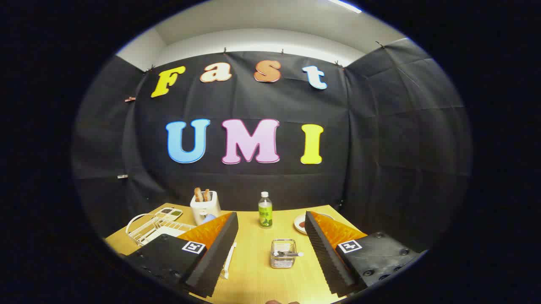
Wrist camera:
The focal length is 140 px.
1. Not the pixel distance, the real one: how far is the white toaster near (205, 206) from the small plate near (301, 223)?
Straight line: 17.7 inches.
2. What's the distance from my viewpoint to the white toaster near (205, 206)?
Maybe 19.4 inches.
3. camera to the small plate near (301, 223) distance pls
I'd estimate 23.4 inches.
